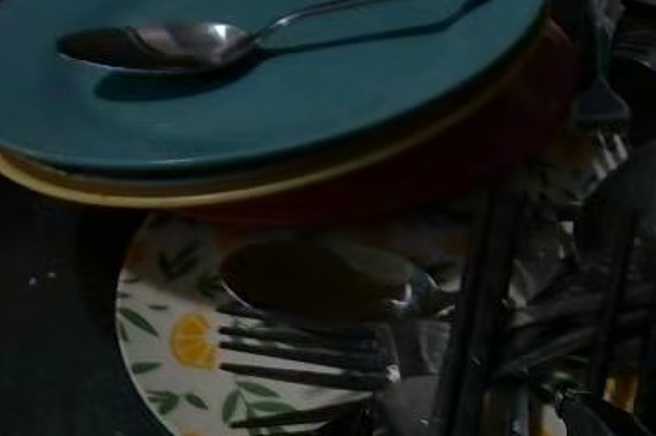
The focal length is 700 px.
Question: In this picture, how far from the camera is the spoon at pixel (282, 277)? Answer in metres. Format: JSON
Answer: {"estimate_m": 0.217}

Question: What's the overall length of the spoon at pixel (282, 277)? Answer in metres. Format: JSON
Answer: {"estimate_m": 0.068}

